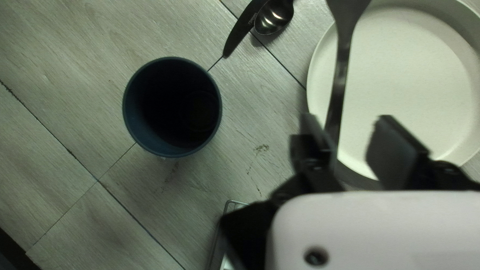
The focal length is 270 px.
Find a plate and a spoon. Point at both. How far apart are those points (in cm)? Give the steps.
Plate: pixel (414, 76), depth ≈ 37.1 cm
Spoon: pixel (275, 12), depth ≈ 36.3 cm
Difference across the image ≈ 20.9 cm
Depth difference = 37.1 − 36.3 = 0.8 cm
Total distance = √(difference across the image² + depth difference²) = √(20.9² + 0.8²) = 20.9 cm
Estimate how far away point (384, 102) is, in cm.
37.5
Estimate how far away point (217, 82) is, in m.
0.384
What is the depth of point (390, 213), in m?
0.074
